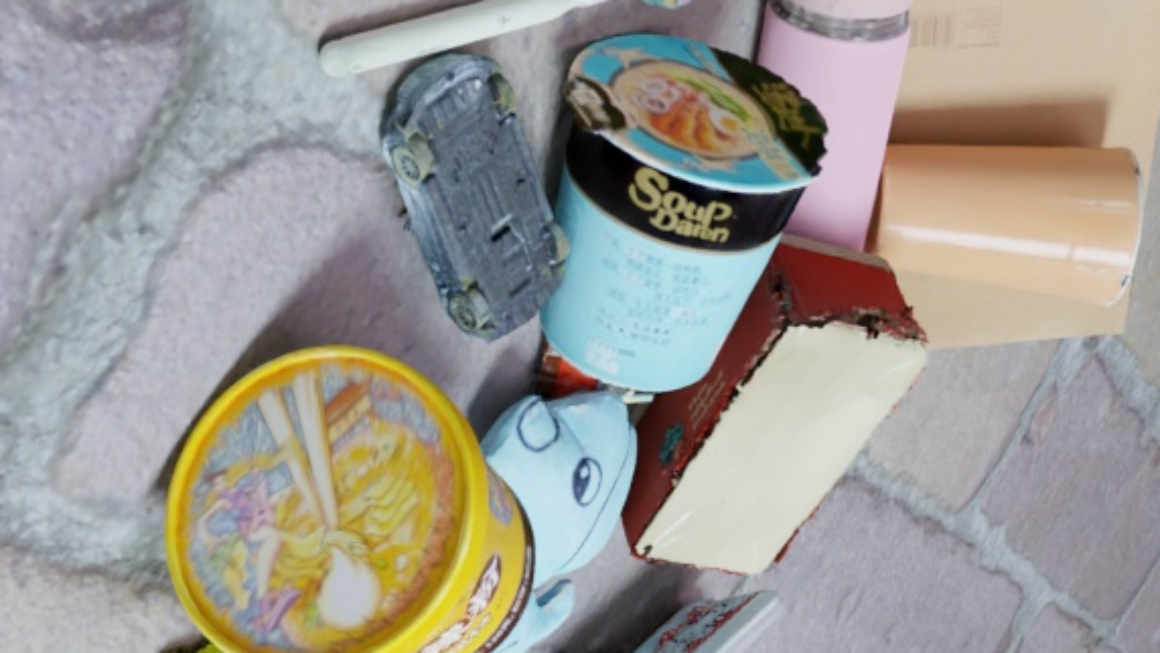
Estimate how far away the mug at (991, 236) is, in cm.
90.3
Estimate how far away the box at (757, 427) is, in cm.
86.9
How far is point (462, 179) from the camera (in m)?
0.70
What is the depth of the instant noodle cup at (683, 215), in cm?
77.0
